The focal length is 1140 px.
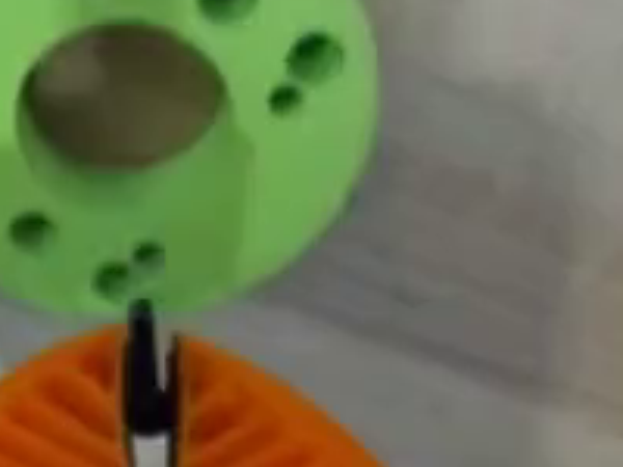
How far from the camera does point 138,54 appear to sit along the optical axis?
21.3cm

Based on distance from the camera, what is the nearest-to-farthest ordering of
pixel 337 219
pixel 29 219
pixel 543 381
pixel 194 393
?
pixel 194 393, pixel 29 219, pixel 337 219, pixel 543 381

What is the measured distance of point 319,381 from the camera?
0.263m

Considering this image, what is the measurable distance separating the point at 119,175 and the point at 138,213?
0.043 ft

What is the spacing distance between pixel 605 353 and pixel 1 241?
140 millimetres

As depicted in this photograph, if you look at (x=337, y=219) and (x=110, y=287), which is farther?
(x=337, y=219)

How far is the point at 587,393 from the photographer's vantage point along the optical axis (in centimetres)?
27.5

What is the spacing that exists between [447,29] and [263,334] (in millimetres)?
76

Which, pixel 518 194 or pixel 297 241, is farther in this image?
pixel 518 194

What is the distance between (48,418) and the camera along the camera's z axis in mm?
173

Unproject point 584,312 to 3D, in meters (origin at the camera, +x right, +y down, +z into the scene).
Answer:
(0.059, 0.018, 0.263)

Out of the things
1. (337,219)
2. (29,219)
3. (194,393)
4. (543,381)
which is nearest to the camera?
(194,393)

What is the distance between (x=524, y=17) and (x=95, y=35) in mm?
80

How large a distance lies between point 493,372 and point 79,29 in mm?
124

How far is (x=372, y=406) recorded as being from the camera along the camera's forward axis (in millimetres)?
269

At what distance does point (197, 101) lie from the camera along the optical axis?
0.218 metres

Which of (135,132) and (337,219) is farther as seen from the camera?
(337,219)

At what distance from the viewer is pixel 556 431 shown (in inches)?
11.06

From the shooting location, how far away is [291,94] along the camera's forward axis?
0.205m

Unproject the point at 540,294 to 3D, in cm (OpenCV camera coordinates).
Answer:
(4.9, 1.4, 25.8)

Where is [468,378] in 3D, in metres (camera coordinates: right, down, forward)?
(0.035, 0.033, 0.268)

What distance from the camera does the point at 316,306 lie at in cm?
25.2

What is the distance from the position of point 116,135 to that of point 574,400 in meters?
0.127
